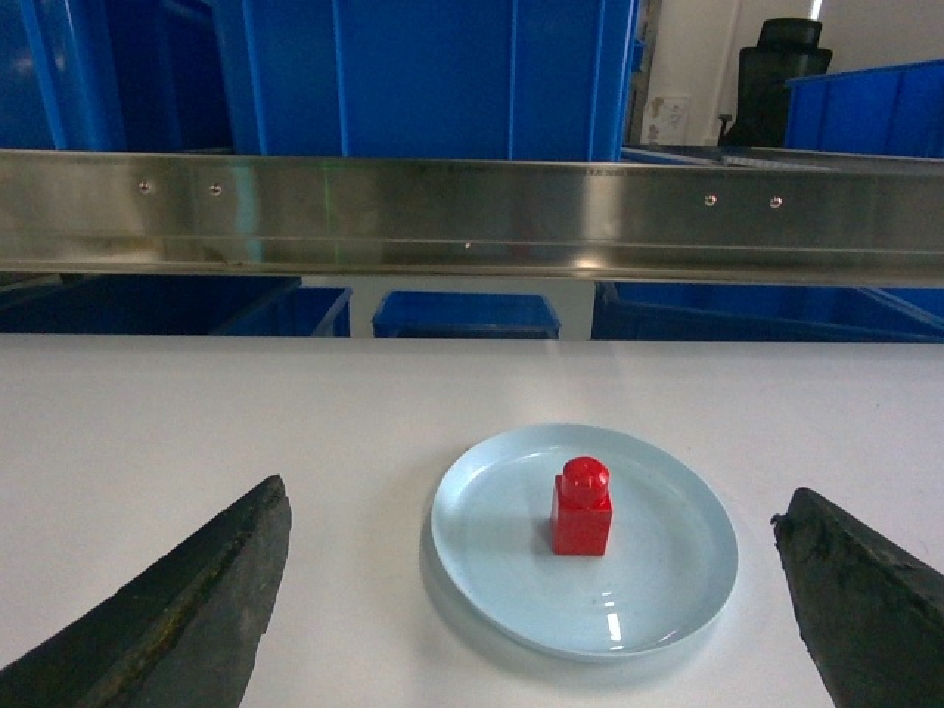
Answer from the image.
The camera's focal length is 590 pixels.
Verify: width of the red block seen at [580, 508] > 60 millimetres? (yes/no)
No.
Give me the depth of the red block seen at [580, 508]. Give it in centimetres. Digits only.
33.5
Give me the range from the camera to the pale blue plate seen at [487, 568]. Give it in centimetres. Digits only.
34.2
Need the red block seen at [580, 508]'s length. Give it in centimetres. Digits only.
6.1
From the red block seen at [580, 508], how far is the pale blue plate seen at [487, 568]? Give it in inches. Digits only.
2.6
